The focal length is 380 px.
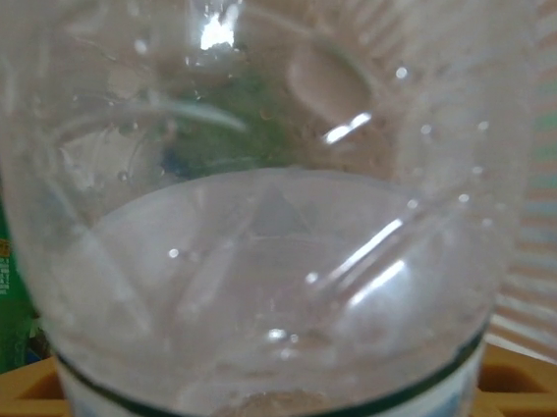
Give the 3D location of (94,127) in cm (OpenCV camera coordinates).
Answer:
(-8.7, -3.9, 17.8)

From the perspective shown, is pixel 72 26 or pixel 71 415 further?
pixel 72 26

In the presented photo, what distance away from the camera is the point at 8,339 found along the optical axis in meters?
0.171

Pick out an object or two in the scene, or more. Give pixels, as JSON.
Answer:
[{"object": "clear red-capped plastic bottle", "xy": [257, 214]}]

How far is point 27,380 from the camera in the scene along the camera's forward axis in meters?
0.067

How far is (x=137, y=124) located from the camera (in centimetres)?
17.8

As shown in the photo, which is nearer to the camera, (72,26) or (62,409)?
(62,409)

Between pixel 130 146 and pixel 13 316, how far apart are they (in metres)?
0.096

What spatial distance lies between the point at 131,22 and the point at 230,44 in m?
0.054

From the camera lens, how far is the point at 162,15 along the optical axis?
197mm

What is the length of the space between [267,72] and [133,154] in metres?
0.081

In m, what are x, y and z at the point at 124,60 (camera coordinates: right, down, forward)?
(-0.078, -0.075, 0.191)

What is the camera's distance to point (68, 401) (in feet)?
0.201

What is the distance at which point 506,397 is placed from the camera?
0.195 ft

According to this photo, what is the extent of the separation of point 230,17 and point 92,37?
0.073 meters

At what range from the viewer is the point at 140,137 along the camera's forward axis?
0.175 metres

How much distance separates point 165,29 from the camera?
195mm

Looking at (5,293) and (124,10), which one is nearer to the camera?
(5,293)
